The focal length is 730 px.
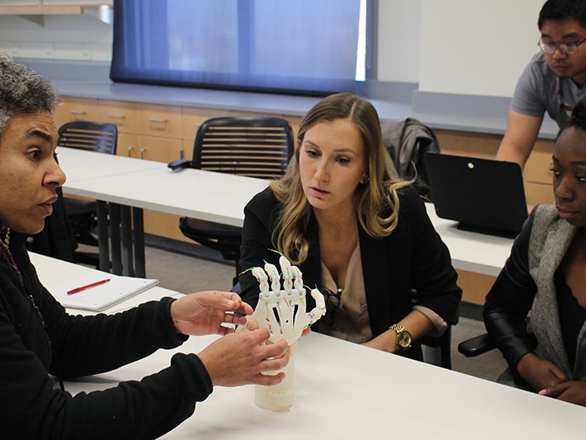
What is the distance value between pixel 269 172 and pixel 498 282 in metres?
1.92

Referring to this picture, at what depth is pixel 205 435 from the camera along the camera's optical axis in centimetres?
125

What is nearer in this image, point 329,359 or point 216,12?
point 329,359

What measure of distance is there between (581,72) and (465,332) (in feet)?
4.50

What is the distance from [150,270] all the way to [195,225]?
42.3 inches

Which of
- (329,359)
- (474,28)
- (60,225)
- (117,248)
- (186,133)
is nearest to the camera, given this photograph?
(329,359)

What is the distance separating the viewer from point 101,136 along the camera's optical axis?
4.08m

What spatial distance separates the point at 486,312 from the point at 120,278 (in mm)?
970

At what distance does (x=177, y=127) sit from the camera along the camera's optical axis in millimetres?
4696

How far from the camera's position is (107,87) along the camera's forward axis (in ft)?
18.4

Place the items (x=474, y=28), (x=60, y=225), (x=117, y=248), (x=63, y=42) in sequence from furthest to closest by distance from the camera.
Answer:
1. (x=63, y=42)
2. (x=474, y=28)
3. (x=117, y=248)
4. (x=60, y=225)

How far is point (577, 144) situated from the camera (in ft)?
5.31

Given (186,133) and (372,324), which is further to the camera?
(186,133)

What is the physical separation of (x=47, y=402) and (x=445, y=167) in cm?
156

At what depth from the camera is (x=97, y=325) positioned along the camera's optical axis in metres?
1.46

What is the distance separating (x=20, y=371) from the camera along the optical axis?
1.04m

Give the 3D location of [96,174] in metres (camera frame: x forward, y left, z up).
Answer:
(3.34, 0.90, 0.21)

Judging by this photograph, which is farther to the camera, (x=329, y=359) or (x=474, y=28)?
(x=474, y=28)

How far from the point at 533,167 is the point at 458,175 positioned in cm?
129

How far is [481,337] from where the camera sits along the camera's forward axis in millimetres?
1853

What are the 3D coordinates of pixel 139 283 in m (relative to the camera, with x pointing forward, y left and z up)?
(1.94, 0.41, -0.17)

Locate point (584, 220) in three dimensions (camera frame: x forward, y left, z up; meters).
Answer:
(1.63, -0.65, 0.00)

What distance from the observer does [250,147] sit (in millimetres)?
3636
